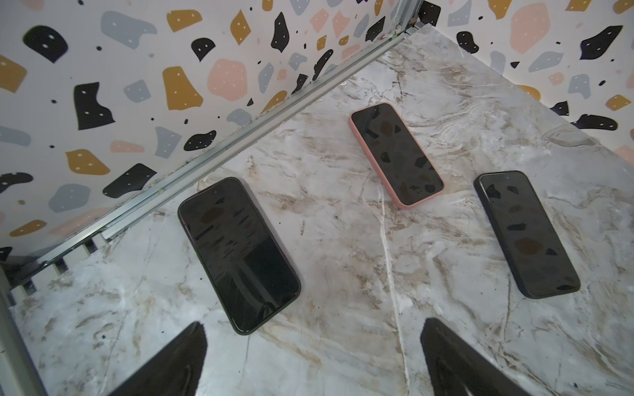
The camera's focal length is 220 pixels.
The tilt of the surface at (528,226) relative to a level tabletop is 1 deg.
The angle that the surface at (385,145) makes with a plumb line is 89 deg.
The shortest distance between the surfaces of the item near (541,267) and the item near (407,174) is 4.6 cm.
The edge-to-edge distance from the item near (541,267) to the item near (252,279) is 24.5 cm.
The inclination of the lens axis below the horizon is 63 deg.
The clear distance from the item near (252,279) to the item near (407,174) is 14.5 cm.
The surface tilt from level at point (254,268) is 1 deg.
